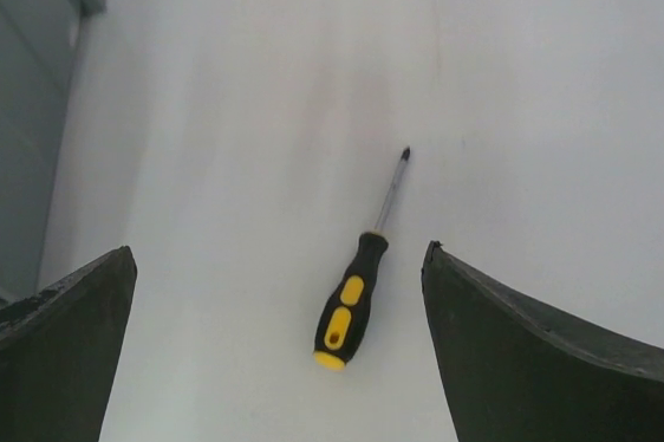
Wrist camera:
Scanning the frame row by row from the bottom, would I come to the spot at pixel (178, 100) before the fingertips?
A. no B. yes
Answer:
A
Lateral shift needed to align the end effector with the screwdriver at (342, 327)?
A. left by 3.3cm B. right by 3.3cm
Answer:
B
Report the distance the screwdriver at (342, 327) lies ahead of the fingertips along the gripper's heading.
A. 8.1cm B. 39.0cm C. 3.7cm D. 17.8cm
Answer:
C
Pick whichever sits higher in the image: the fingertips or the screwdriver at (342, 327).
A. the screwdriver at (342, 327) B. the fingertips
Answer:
B
